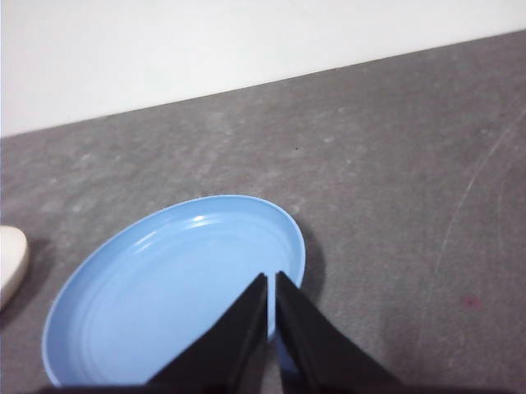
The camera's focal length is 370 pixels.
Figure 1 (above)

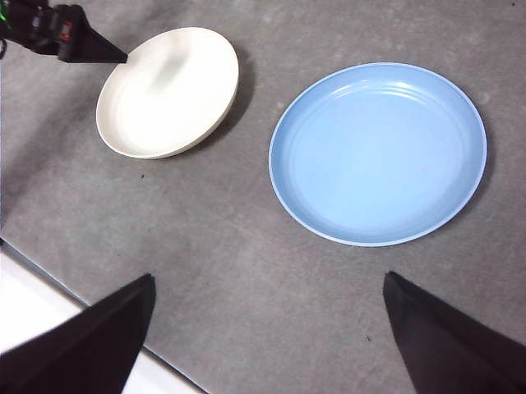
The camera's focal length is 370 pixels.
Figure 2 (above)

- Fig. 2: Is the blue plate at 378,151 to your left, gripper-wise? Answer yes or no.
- no
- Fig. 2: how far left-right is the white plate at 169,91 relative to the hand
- 13.5 cm left
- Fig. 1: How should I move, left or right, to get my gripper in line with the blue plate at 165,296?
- left
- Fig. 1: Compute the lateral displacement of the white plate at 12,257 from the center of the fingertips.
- 26.5 cm left
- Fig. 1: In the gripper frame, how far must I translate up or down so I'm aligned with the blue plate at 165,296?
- 11.1 cm down
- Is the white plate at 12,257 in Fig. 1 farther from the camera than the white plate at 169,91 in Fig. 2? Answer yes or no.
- no
